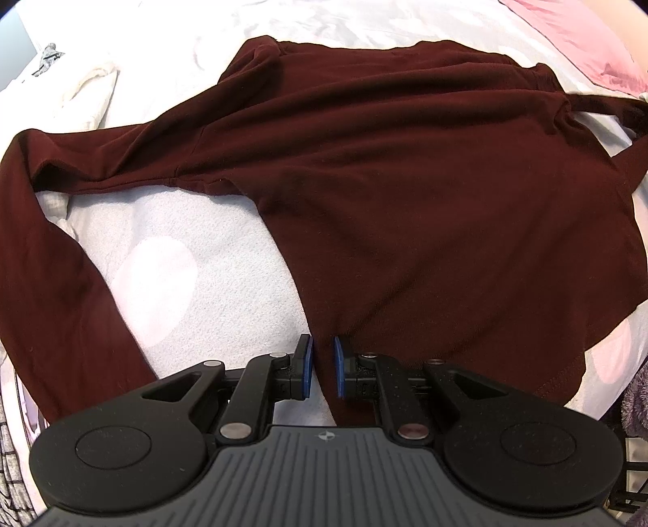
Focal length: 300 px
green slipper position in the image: Not in this picture.
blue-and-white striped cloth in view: NO.
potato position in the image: Can't see any potato.
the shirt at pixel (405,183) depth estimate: 19.2 centimeters.
